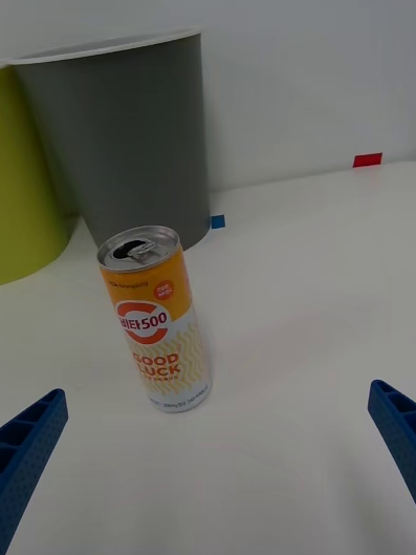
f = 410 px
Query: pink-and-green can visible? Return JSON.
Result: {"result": false}
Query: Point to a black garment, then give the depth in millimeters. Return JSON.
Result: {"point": null, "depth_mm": null}
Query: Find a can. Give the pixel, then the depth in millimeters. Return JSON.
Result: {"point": [157, 321], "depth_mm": 256}
